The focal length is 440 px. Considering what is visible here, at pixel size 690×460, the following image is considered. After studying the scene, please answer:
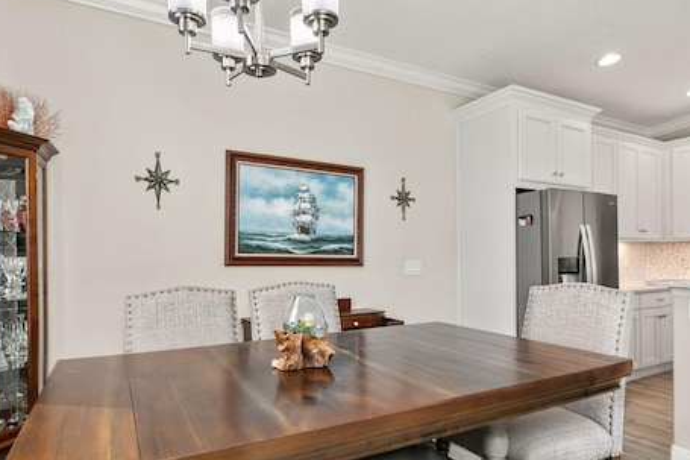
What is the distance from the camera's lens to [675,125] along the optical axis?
538 cm

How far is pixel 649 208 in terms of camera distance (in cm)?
506

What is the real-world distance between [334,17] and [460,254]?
2940 millimetres

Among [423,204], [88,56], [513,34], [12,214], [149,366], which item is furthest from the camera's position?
[423,204]

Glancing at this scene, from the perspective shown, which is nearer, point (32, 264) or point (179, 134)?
point (32, 264)

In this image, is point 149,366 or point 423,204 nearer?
point 149,366

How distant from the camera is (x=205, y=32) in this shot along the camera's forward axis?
10.2 ft

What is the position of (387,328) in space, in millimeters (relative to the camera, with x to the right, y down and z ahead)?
(215, 500, 2204)

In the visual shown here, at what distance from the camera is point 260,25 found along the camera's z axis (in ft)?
5.78

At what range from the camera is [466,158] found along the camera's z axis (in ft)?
13.5

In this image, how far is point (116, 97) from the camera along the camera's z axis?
2.81 metres

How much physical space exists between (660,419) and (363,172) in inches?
119

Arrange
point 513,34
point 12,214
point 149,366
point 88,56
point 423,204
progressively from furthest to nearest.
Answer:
point 423,204
point 513,34
point 88,56
point 12,214
point 149,366

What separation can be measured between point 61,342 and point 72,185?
0.92m

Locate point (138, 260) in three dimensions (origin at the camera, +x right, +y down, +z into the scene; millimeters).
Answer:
(-1306, 197, 2804)

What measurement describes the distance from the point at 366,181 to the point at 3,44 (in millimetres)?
2472

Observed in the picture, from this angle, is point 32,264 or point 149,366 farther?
point 32,264

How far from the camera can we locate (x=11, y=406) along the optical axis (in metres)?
2.15

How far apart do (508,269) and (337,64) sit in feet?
7.14

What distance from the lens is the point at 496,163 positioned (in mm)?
3797

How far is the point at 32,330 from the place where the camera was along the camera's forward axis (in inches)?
88.5

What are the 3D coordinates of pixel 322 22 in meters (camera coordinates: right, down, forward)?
(-0.08, -0.71, 1.54)

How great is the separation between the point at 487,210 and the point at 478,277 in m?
0.60
